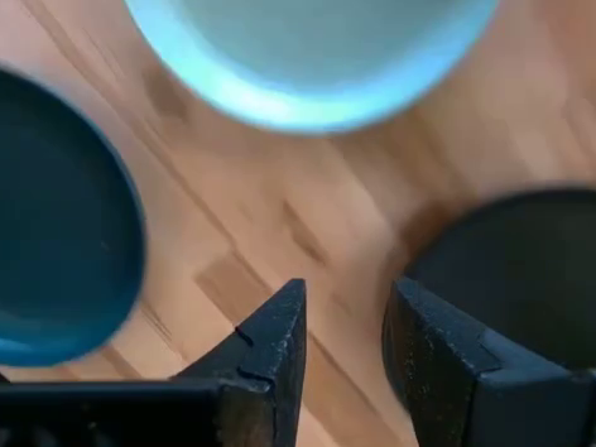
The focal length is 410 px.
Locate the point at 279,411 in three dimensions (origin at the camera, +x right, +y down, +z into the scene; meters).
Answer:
(-0.003, 0.028, 0.061)

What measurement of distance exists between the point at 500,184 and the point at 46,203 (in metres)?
0.293

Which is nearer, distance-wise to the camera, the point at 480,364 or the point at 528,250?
the point at 480,364

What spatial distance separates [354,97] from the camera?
22.7 centimetres

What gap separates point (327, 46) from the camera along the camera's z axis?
0.229 m

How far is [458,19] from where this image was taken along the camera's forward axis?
0.207m

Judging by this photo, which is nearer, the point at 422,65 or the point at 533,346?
the point at 422,65

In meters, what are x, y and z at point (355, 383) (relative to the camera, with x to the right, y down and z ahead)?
(0.043, 0.119, 0.302)

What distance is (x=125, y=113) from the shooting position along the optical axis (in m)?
0.258

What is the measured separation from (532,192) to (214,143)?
19.5 cm

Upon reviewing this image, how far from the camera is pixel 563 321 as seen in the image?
0.874 ft

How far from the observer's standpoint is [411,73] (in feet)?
0.713

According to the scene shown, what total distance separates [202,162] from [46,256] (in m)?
0.131

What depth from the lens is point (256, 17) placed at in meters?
0.228

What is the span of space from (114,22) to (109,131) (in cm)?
6.5

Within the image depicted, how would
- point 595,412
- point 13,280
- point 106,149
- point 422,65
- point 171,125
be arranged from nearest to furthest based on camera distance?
point 595,412 < point 422,65 < point 106,149 < point 171,125 < point 13,280

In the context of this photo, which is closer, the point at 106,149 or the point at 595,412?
the point at 595,412

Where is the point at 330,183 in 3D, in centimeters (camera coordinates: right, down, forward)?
(2.1, -2.5, 25.9)

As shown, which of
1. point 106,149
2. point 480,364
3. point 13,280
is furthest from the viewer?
point 13,280

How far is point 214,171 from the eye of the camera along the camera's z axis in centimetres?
26.4

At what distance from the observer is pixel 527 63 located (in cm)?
22.8

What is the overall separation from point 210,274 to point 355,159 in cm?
12.6

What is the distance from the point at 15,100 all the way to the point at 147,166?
82mm
